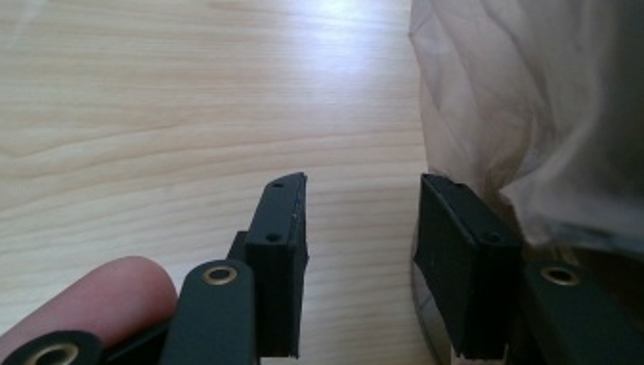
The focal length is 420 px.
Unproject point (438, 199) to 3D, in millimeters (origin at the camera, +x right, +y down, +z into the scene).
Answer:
(26, 4, 93)

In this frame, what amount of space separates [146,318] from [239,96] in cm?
13.8

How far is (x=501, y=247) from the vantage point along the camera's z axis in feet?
0.237

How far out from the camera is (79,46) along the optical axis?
197 millimetres

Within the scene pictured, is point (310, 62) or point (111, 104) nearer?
point (111, 104)

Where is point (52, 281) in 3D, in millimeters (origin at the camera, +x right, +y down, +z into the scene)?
(-87, 32, 134)

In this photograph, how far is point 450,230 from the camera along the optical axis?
86 mm

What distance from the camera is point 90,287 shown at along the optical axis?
6.9 centimetres

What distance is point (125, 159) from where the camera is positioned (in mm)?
164

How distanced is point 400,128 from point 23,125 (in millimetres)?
159

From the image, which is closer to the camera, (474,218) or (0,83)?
(474,218)

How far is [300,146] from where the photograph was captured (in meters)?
0.180

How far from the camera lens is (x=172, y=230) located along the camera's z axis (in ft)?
0.491

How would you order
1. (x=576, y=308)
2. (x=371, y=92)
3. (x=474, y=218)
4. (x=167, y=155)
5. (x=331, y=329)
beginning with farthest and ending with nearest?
(x=371, y=92)
(x=167, y=155)
(x=331, y=329)
(x=474, y=218)
(x=576, y=308)

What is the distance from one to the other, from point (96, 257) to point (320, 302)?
0.254ft

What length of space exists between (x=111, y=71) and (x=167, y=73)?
0.080ft

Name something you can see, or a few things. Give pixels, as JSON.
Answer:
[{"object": "bag", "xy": [532, 98]}]

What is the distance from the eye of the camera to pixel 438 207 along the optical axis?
9.3 centimetres
